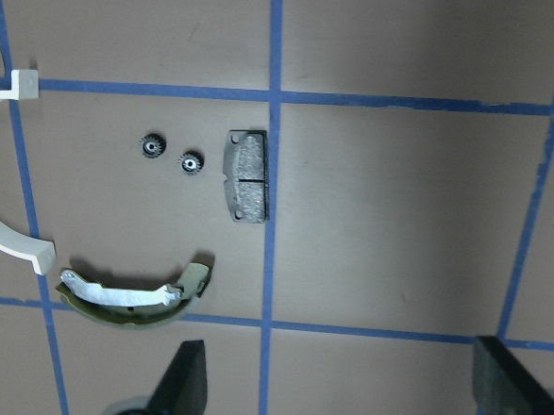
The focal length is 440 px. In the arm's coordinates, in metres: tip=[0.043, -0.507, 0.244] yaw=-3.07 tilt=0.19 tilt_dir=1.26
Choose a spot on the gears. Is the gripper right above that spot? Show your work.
Gears: pixel (151, 144)
Where the gripper would land: (337, 174)
Error right in the image ≈ -0.169 m
Error up in the image ≈ 0.030 m
Image right, in the arm's axes = (cos(yaw), sin(yaw)) = (cos(-3.07), sin(-3.07)) = (-0.997, -0.072)
Image up, in the arm's axes = (-sin(yaw), cos(yaw)) = (0.072, -0.997)
Move = error right · image right + error up · image up = -0.169 · (-0.997, -0.072) + 0.030 · (0.072, -0.997) = (0.171, -0.018) m
Goal = tip + move = (0.043, -0.507) + (0.171, -0.018) = (0.214, -0.525) m
Distance to move = √(0.171² + (-0.018)²) = 0.172 m
Lined up (within 0.02 m)? 0.172 ≥ 0.02, so no
